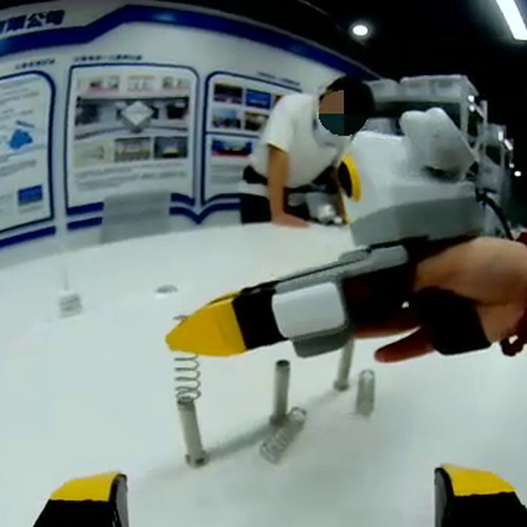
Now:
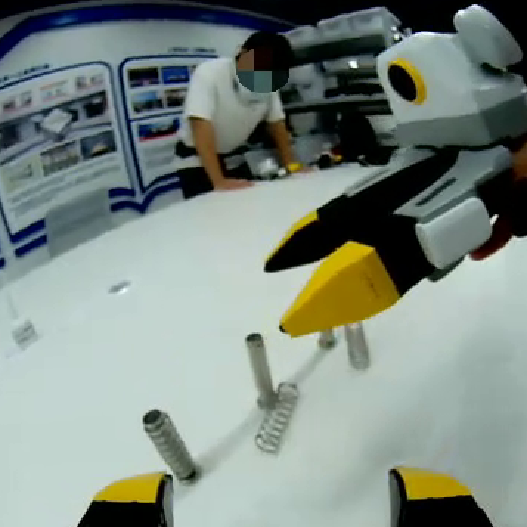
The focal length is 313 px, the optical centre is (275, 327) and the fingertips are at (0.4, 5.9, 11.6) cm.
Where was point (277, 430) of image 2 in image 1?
[281, 445]
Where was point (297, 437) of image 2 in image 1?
[296, 454]
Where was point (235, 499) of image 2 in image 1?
[231, 489]
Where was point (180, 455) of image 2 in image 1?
[195, 440]
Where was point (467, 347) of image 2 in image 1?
[459, 419]
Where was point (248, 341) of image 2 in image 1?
[277, 365]
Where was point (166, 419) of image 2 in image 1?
[193, 406]
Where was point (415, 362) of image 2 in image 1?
[411, 420]
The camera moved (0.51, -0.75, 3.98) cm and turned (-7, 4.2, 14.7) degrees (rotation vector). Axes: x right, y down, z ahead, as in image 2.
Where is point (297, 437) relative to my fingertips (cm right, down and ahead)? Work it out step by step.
In image 1: (296, 454)
Lens distortion: too large to triangulate
Estimated depth: about 19.4 cm
Right of the camera: about 1.4 cm
Down from the camera: about 7.1 cm
From the fingertips = (right, down, depth) - fingertips = (1.4, 7.1, 19.4) - (0.4, 5.9, 11.6) = (1.0, 1.2, 7.8) cm
Between the fingers? no
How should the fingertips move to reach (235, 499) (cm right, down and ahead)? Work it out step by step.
In image 1: (231, 489)
Lens distortion: significant, but it mostly cancels in the depth
Corrected for the turn = (231, 489) rotated by (7, -4.2, -14.7) degrees = (247, 453)
Disparity in y = 453 - 499 = -46 px
Pixels from centre = 453 - 327 = 126 px
Depth = (focal length * move down - pixels from centre * move ahead) / disparity = (313 * (-0.75) - 126 * 3.98) / (-46) = (-234.75 - 501.48) / (-46) = -736.23 / (-46) = 16.0 cm
Right of the camera: about -2.3 cm
Down from the camera: about 9.9 cm
From the fingertips = (right, down, depth) - fingertips = (-2.3, 9.9, 16.0) - (0.4, 5.9, 11.6) = (-2.7, 4.0, 4.4) cm
Between the fingers? no
